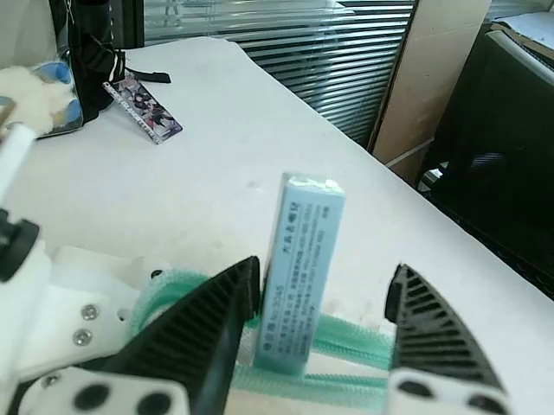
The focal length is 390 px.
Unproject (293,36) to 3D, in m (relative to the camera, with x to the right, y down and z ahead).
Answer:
(0.017, -0.407, 0.930)

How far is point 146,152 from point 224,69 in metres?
0.262

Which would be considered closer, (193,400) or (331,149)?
(193,400)

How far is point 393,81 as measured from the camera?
1.091 m

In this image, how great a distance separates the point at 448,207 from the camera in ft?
2.368

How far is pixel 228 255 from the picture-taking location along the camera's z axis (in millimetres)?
405

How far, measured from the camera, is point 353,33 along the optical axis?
104.6 centimetres

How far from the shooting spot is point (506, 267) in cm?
48.1

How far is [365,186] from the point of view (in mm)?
533

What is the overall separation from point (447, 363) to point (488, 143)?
58.6cm

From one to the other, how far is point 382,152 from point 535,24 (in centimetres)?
81.4

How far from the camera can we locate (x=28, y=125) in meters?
0.429

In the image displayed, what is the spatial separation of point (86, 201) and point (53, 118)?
0.114 m

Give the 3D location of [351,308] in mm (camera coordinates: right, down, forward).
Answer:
(65, 101, 392)

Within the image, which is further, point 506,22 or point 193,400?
point 506,22

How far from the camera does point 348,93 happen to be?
1201 mm

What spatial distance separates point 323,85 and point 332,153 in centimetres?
59.7

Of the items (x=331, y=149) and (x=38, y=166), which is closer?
(x=38, y=166)

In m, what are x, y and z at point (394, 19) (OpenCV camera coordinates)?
(0.304, -0.529, 1.099)

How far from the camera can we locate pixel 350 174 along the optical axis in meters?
0.545

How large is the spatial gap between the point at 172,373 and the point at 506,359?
409mm

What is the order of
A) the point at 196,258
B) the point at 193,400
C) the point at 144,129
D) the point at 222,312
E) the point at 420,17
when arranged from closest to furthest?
the point at 193,400
the point at 222,312
the point at 196,258
the point at 144,129
the point at 420,17

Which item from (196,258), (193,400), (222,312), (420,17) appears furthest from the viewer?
(420,17)
